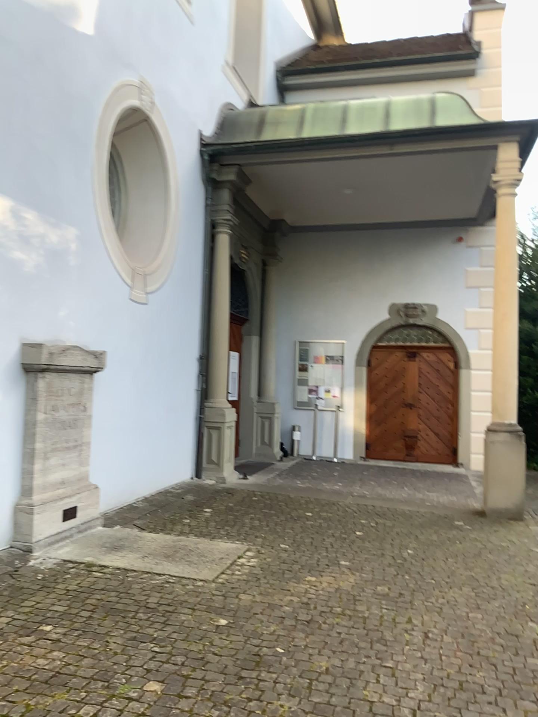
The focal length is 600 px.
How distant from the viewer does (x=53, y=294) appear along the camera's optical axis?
4.97 m

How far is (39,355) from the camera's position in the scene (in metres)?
4.84

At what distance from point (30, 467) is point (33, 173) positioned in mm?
2351

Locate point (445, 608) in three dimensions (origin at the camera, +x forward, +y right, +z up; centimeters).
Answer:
(377, 113, -163)

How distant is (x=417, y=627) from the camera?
3424 millimetres

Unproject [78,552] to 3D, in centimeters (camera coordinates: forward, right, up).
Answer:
(457, -145, -155)

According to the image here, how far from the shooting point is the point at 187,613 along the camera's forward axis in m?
3.52

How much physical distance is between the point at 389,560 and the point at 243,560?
1198mm

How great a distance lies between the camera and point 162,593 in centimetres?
383

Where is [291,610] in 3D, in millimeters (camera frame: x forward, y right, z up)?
(3635, 144, -1589)

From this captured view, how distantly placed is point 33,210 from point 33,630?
3.10 m

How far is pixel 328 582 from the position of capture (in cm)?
422

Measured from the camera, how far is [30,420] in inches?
190

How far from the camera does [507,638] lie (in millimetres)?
3322

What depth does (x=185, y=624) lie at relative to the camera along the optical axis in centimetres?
335
